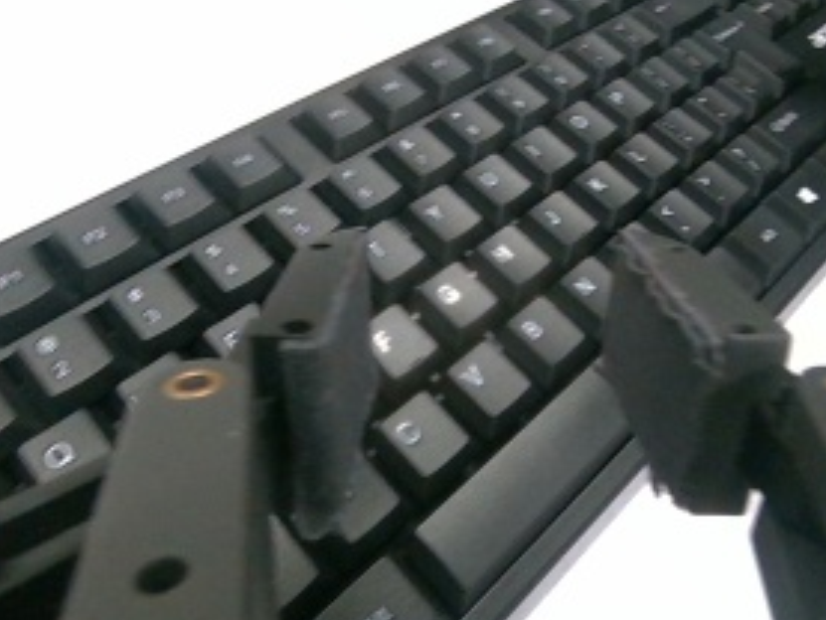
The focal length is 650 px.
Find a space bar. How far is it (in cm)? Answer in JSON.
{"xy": [484, 526], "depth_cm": 12.2}
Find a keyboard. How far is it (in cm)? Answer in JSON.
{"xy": [615, 105], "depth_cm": 18.9}
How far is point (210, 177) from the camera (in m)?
0.154
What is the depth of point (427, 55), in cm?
18.6
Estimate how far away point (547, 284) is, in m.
0.157
